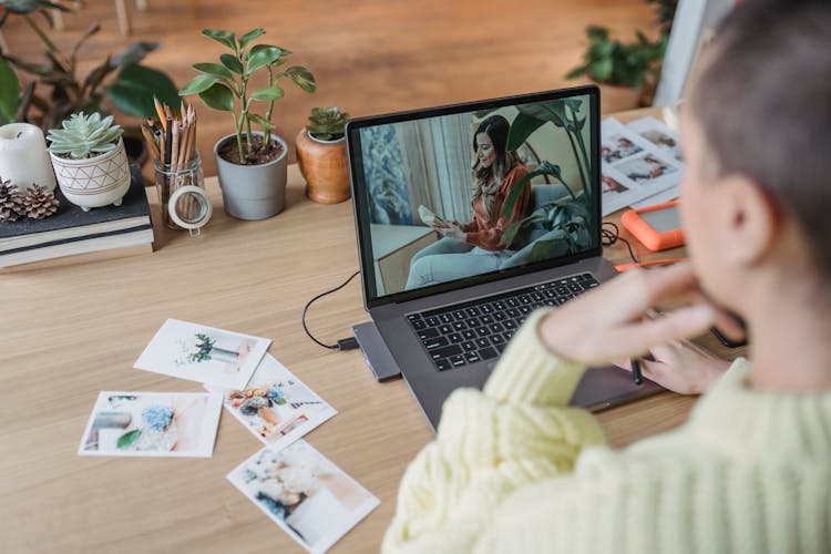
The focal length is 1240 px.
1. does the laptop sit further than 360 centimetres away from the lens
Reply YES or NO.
NO
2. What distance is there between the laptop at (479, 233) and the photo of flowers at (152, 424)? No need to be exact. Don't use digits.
forty-five centimetres
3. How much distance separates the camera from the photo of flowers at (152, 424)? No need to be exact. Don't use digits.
one hundred thirty-six centimetres
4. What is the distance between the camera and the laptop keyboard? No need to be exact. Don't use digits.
one hundred forty-seven centimetres
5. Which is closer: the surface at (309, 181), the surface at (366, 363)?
the surface at (366, 363)
